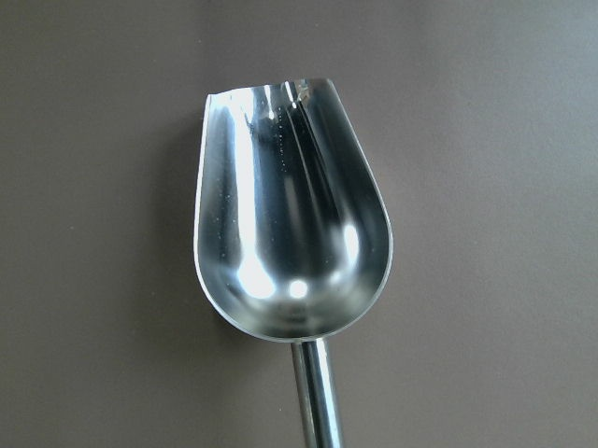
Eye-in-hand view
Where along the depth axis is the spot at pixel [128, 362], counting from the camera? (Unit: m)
0.249 m

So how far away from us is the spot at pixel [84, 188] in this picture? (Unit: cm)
25.4 cm

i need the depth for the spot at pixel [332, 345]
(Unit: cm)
25.0 cm

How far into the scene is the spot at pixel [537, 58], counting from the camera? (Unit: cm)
26.0 cm

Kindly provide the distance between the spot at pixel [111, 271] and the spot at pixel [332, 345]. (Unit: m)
0.135 m

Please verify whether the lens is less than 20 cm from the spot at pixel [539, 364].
Nope

